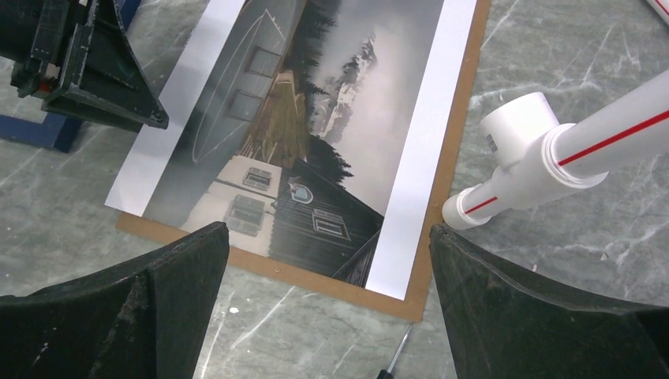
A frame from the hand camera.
Pixel [95, 156] closer than pixel [77, 82]?
[1] No [2] Yes
1
For this image, is pixel [199, 257] less than 2 in away from the camera?
[1] No [2] Yes
1
i need the depth for pixel [334, 227]
[1] 8 in [2] 13 in
2
